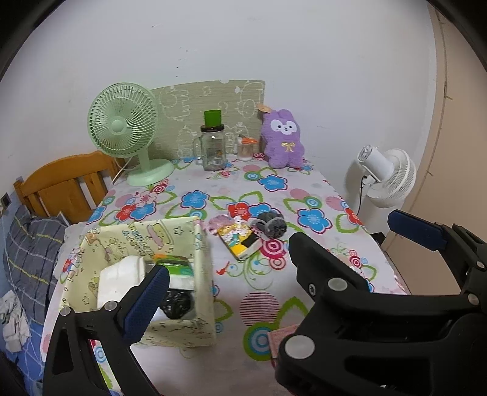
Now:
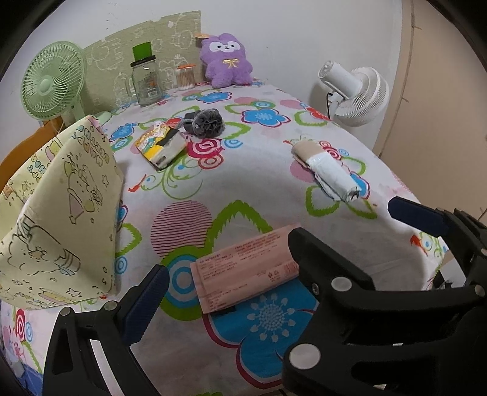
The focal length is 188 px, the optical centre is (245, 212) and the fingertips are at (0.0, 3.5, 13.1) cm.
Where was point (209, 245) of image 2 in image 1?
[277, 323]
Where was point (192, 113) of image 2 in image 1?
[263, 213]
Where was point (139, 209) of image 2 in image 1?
[228, 291]
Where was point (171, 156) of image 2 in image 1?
[250, 253]
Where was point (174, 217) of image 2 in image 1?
[255, 302]
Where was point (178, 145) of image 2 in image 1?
[256, 247]
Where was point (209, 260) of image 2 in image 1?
[278, 332]
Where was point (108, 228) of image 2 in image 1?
[208, 302]
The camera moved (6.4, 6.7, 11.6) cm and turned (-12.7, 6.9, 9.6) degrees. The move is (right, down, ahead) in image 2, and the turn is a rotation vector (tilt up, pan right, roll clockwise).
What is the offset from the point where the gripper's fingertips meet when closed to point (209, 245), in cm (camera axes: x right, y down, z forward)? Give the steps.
Same point in image 1: (277, 323)
Lens distortion: too large to triangulate
Estimated depth ≈ 14.3 cm
Right of the camera = (x - centre x) · depth / focal length = (209 - 245) · 14.3 / 188 = -2.7 cm
Down from the camera = (y - centre y) · depth / focal length = (245 - 212) · 14.3 / 188 = 2.5 cm
Offset = (right, down, depth) - fingertips = (-2.7, 2.5, 14.3) - (0.0, 3.5, 13.1) = (-2.7, -1.0, 1.2) cm
Would the fingertips close on that exact spot? maybe
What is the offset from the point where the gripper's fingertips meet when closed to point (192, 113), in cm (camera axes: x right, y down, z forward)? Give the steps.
Same point in image 1: (263, 213)
Lens distortion: too large to triangulate
Estimated depth ≈ 24.1 cm
Right of the camera ≈ -7.8 cm
Down from the camera ≈ -14.7 cm
Offset = (right, down, depth) - fingertips = (-7.8, -14.7, 24.1) - (0.0, 3.5, 13.1) = (-7.8, -18.2, 11.0) cm
Would the fingertips close on that exact spot? no
